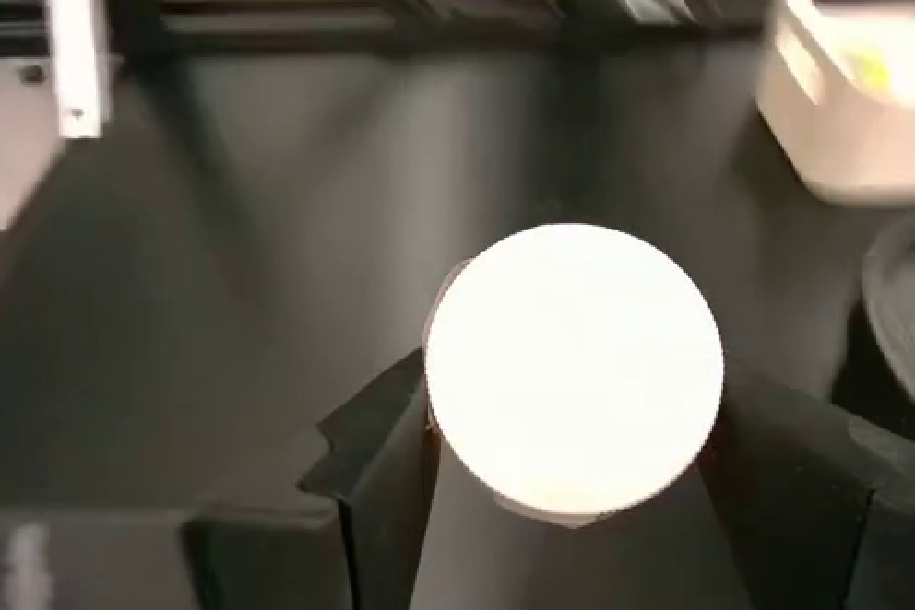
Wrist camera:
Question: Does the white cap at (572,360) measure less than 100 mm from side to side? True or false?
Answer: True.

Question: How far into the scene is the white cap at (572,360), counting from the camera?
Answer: 89 mm.

